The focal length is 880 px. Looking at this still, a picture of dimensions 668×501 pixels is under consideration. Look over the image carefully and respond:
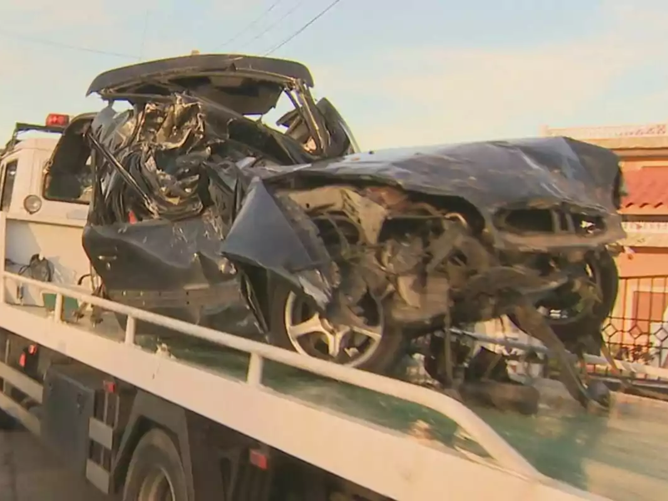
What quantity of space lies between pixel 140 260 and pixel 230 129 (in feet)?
3.54

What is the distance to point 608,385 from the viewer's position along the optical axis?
5.15 m

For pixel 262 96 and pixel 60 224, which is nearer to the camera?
pixel 262 96

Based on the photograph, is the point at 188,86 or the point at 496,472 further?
the point at 188,86

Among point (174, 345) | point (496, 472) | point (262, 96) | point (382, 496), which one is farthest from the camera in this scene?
point (262, 96)

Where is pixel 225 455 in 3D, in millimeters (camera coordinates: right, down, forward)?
(-530, 997, 4272)

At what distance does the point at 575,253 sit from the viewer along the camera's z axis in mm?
4007

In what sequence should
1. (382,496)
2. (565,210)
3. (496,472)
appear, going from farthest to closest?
1. (565,210)
2. (382,496)
3. (496,472)

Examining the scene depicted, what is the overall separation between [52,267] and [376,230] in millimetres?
6184

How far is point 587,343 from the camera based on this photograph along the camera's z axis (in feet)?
15.5

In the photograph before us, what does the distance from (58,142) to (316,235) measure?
516cm

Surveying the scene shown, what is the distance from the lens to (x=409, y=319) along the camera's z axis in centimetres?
396

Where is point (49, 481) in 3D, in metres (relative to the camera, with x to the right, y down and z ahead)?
(-2.35, 1.91, 7.24)

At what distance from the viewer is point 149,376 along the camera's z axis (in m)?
4.82

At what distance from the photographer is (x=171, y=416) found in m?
4.59

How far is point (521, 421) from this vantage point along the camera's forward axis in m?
3.95

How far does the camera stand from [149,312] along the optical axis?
17.2ft

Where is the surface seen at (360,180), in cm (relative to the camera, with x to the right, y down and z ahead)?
(12, -32, 407)

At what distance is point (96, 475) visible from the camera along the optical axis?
554 centimetres

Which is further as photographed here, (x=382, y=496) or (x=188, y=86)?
(x=188, y=86)

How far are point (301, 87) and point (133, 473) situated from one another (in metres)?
2.92

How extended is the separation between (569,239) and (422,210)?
0.68 m

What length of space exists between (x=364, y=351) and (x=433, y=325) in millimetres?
402
